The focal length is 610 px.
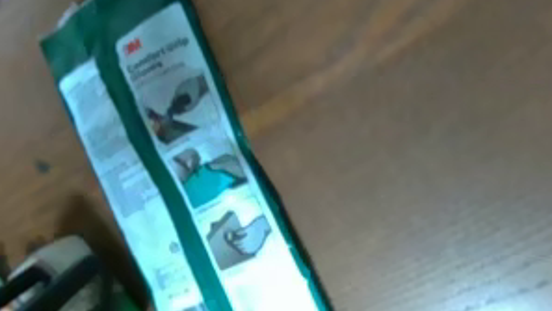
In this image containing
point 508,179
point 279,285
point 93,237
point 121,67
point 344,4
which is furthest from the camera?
point 93,237

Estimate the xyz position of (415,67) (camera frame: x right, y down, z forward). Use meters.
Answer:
(0.084, -0.053, 0.360)

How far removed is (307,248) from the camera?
40.8cm

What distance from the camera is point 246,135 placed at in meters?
0.418

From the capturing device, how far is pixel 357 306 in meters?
0.398

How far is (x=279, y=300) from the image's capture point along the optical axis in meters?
0.412

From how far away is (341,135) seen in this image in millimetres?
387

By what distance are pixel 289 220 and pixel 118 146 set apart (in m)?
0.143

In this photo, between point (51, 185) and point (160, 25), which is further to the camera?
point (51, 185)

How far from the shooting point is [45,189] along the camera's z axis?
50.9cm

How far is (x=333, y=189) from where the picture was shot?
394 mm

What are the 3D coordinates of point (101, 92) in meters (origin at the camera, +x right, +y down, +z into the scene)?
(-0.129, -0.047, 0.459)

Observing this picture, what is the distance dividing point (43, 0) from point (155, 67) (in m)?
0.123

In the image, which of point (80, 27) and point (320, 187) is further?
point (80, 27)

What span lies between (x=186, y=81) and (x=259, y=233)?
0.380 feet

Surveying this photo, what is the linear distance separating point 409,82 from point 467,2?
56 millimetres

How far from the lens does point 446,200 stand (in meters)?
0.362

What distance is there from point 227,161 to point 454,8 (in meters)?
0.175

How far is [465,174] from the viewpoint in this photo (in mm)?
355

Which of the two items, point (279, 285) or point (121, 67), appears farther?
point (121, 67)

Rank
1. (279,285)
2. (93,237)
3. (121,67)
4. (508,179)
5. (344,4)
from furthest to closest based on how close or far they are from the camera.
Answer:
(93,237), (121,67), (279,285), (344,4), (508,179)

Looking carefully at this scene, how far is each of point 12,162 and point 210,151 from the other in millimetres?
209

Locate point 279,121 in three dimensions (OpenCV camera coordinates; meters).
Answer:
(0.003, -0.022, 0.405)
